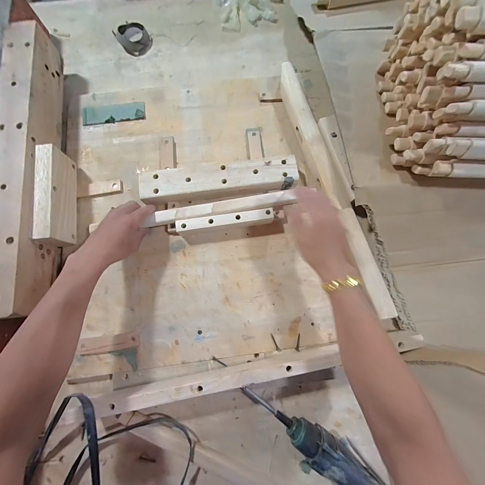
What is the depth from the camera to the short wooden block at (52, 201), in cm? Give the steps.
Edge pixels: (55, 146), (54, 244)
Real span across the line of sight ≈ 18.0 cm
Apparent span = sqrt((55 - 54)^2 + (244 - 146)^2) = 98 px
Focal length ≈ 230 px
Distance = focal length * real span / apparent span = 230 * 18.0 / 98 = 42.2 cm
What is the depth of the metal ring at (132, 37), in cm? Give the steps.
Edge pixels: (122, 24), (145, 54)
Real span across the line of sight ≈ 9.2 cm
Apparent span = sqrt((145 - 122)^2 + (54 - 24)^2) = 38 px
Distance = focal length * real span / apparent span = 230 * 9.2 / 38 = 55.7 cm
